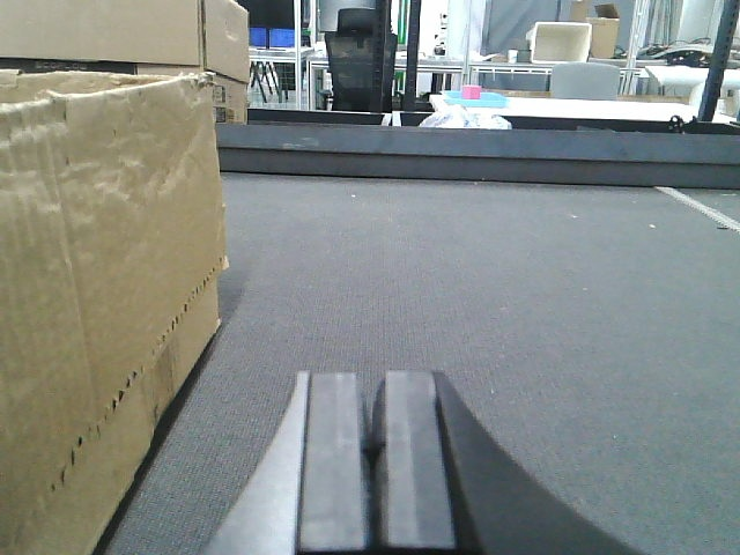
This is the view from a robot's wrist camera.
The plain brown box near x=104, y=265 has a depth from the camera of 10 in.
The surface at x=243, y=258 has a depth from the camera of 24 in.
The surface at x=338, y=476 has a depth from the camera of 3 in.
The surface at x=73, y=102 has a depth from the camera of 9 in.
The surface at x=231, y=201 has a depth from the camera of 32 in.
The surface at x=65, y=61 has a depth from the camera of 38 in.
